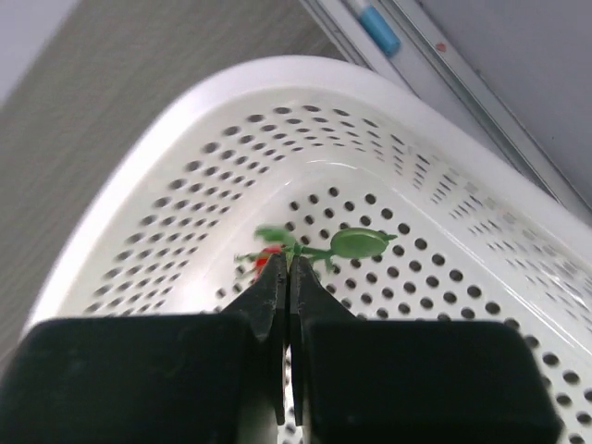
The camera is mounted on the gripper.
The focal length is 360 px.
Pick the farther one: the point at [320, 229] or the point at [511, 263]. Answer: the point at [320, 229]
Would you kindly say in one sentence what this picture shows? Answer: The picture shows a black two-fingered gripper over a white perforated basket, with its tips at a small green and red object.
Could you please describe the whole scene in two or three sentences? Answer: A white basket with many round holes sits on a dark grey surface, with a small green and red object inside it. Two black gripper fingers reach in from the bottom of the view, with their tips at the object. Along the upper right there are pale rail-like strips with a small blue part, next to a grey surface.
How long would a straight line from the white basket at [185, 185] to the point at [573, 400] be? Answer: 0.215 metres
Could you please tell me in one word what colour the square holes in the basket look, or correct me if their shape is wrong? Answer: Round
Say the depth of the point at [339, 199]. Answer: 0.205 metres
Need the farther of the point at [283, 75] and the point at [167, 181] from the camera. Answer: the point at [167, 181]
